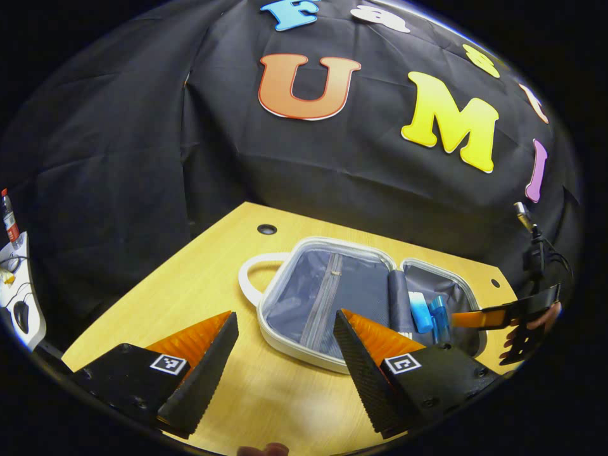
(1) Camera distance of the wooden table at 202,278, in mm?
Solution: about 328 millimeters
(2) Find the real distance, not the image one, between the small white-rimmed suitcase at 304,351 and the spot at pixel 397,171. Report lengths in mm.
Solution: about 539 millimeters
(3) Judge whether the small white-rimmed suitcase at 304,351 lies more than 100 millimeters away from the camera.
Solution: yes
